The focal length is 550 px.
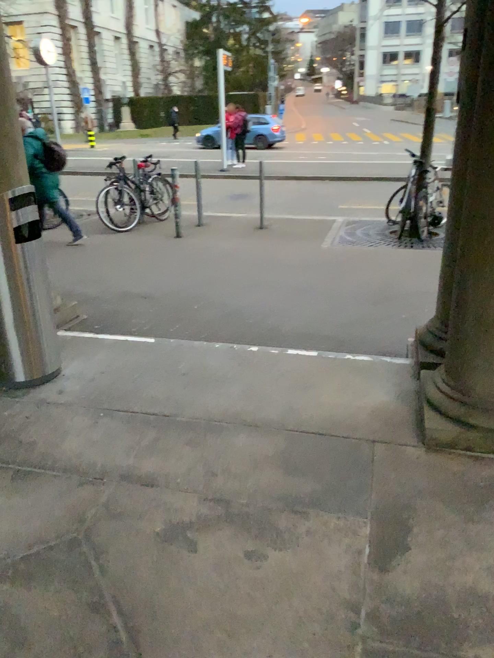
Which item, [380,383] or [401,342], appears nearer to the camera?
[380,383]

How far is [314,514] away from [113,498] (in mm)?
764

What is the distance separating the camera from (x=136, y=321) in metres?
4.35

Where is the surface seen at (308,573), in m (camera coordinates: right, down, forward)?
(0.20, 0.80, 1.74)

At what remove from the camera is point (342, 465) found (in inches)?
89.4

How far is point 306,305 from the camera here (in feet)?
15.4

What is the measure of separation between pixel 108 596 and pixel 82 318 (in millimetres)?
2942

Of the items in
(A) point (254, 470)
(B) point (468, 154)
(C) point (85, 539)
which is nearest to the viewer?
(C) point (85, 539)

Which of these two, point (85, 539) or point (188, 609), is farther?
point (85, 539)

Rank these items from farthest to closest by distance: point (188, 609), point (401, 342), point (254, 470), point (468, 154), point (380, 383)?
point (401, 342), point (380, 383), point (468, 154), point (254, 470), point (188, 609)

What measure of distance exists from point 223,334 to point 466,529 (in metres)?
2.47

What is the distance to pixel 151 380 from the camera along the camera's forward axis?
3059 millimetres

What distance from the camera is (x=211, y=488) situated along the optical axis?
2.15 metres

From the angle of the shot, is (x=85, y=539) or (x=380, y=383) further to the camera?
(x=380, y=383)

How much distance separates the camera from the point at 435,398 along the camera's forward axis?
2.43 metres

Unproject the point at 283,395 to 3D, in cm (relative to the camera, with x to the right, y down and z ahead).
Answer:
(19, 39, 286)

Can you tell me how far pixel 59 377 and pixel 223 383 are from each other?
3.08 ft

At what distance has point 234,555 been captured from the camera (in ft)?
5.94

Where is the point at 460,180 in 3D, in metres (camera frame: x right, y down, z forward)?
(1.03, -0.68, 2.62)

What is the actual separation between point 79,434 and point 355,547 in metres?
1.35

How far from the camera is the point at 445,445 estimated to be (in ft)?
7.67

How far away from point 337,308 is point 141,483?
2.81m

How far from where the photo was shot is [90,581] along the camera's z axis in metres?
1.72
